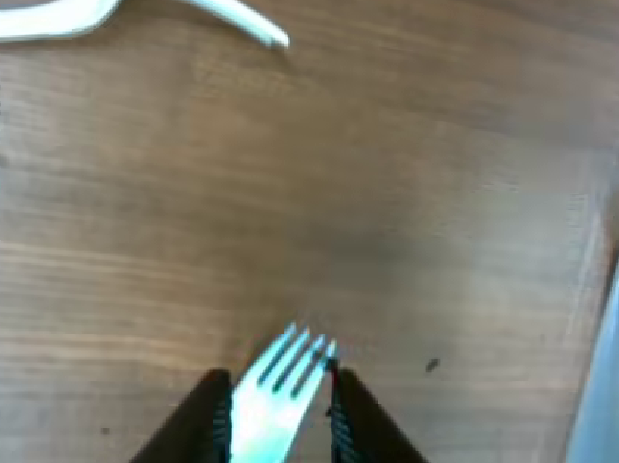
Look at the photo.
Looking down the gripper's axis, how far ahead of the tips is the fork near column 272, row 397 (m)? 0.042
